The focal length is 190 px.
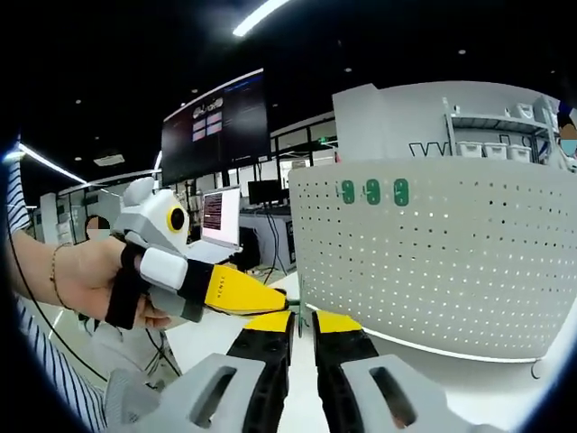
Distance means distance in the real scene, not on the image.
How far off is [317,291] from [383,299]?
18.0 centimetres

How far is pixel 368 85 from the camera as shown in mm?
2308

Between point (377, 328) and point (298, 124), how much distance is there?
447.1 centimetres

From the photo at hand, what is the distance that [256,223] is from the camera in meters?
2.554

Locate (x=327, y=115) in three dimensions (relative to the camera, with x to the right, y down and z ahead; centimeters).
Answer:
(58.8, -221.4, 349.6)

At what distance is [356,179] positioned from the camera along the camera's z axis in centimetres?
33.0

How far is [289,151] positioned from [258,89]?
4092 millimetres

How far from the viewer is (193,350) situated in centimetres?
32.2

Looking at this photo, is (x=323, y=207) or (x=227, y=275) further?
(x=323, y=207)

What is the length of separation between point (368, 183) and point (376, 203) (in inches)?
1.47

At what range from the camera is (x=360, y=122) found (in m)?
2.570

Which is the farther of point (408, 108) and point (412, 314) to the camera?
point (408, 108)

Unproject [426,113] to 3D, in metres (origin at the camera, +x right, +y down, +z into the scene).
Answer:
(1.773, -1.508, 1.894)

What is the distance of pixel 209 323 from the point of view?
432 millimetres

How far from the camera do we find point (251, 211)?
113.56 inches

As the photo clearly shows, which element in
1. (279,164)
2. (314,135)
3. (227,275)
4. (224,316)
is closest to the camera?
(227,275)

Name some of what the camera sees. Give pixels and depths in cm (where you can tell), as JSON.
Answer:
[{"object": "plate", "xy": [451, 261], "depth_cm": 22.8}, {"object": "held hook", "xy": [300, 292]}]

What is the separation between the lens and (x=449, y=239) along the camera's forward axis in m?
0.227
